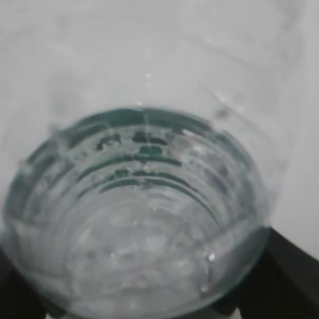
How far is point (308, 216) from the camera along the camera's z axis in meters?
0.165

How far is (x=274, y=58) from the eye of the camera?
270mm

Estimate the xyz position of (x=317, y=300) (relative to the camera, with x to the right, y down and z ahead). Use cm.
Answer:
(3.1, 2.8, 6.7)

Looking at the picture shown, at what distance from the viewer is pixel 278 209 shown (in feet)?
0.553

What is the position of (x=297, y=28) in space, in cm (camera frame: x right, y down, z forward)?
(12.5, -11.9, 30.2)

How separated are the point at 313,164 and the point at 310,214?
3.5 centimetres

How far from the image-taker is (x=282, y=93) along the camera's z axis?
23.8 centimetres

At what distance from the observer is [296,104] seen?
0.228m

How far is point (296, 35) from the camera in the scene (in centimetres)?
29.4

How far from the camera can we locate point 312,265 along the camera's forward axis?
80 mm

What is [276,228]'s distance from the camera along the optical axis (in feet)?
0.530

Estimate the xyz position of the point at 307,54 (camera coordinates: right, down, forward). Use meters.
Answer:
(0.120, -0.086, 0.271)

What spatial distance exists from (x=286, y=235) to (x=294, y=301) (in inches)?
3.54

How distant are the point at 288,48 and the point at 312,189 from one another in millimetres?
152

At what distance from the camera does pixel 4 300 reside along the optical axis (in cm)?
7.2

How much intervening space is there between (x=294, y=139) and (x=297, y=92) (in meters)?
0.050
